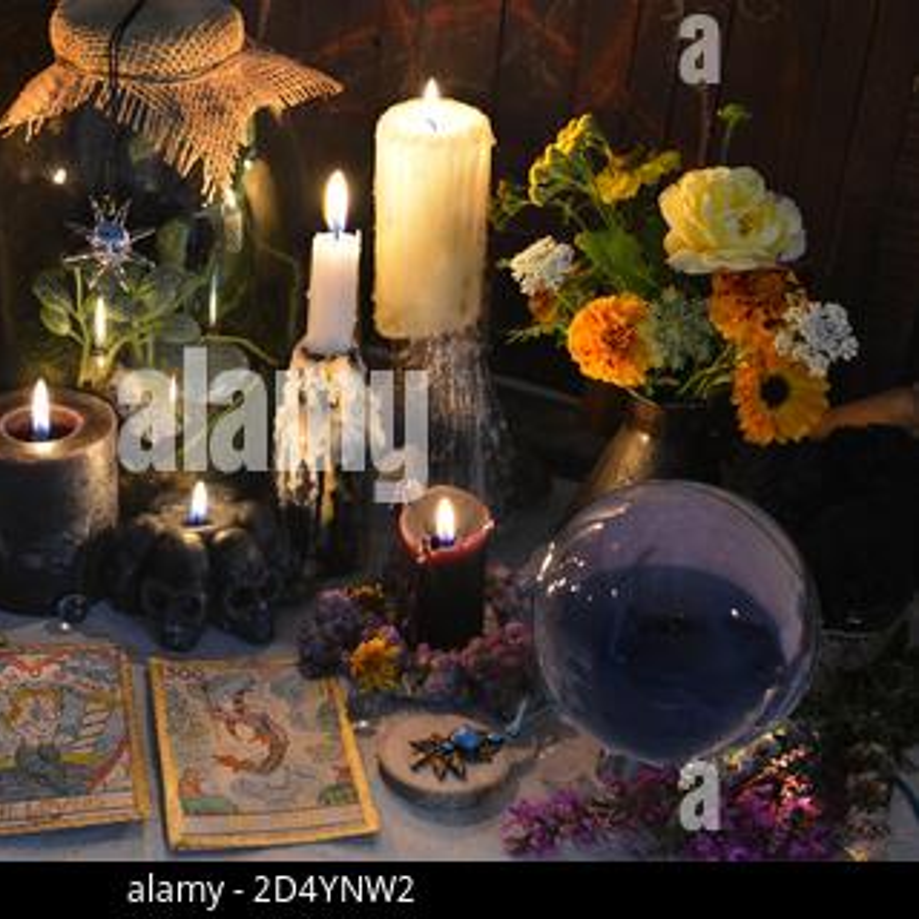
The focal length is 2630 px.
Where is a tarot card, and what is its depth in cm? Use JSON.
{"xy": [257, 756], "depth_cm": 97.0}
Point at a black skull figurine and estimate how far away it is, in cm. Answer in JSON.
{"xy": [176, 590], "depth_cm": 102.4}
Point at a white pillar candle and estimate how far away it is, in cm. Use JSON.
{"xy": [432, 216], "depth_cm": 104.4}
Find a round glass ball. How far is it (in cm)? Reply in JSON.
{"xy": [676, 621], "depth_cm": 90.7}
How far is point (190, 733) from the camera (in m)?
0.981
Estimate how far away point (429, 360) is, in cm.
108.1
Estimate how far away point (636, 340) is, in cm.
99.6
